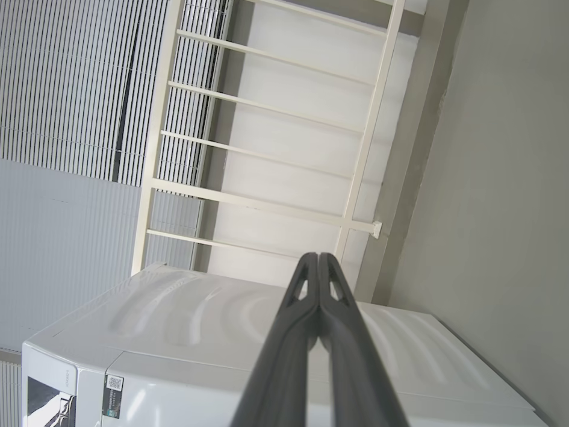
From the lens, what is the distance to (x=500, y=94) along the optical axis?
741mm

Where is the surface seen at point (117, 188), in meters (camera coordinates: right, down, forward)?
(-0.661, -0.100, 1.231)

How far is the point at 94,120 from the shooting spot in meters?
1.196

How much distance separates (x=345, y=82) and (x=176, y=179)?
760mm

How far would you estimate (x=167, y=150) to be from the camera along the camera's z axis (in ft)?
3.820

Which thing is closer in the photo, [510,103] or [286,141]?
[510,103]

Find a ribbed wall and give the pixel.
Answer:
(32, 87)

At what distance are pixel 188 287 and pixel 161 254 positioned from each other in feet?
1.950

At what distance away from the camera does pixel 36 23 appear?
3.730ft

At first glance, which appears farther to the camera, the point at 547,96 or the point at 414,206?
the point at 414,206

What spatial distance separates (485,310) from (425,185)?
1.757 feet

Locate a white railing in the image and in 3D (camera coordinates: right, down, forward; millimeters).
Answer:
[286, 147], at (6, -263, 1202)

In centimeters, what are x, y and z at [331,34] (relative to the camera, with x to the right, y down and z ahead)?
(17.8, -68.9, 112.5)

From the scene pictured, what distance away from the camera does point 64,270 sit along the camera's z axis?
1.271 m

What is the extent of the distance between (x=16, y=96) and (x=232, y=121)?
32.69 inches

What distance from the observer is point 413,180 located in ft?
3.528

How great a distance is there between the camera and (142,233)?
1.081 meters

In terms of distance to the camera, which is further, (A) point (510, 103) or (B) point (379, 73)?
(B) point (379, 73)

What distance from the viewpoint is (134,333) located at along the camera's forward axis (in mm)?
483

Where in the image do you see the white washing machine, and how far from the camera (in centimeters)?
[196, 346], 48.1 centimeters
